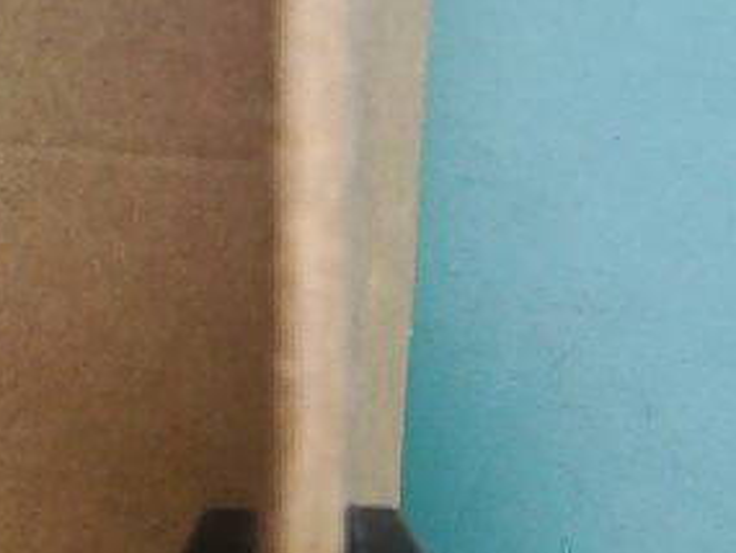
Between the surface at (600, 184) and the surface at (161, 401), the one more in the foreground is the surface at (161, 401).
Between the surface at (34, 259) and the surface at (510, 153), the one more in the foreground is the surface at (34, 259).
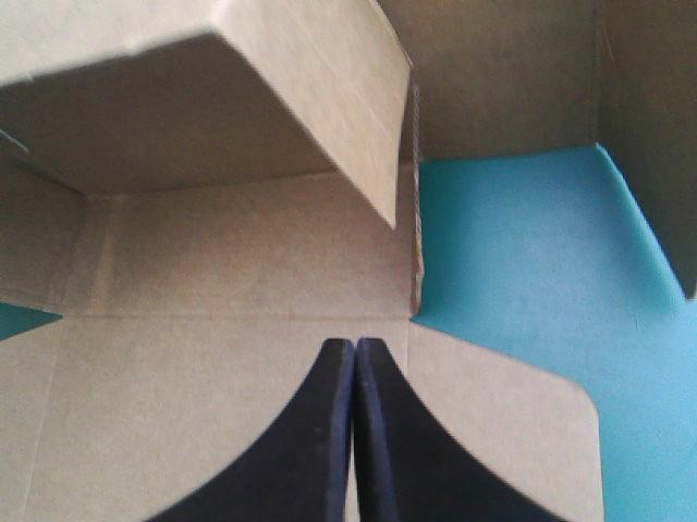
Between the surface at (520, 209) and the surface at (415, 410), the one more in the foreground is the surface at (415, 410).
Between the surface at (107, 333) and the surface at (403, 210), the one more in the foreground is the surface at (403, 210).
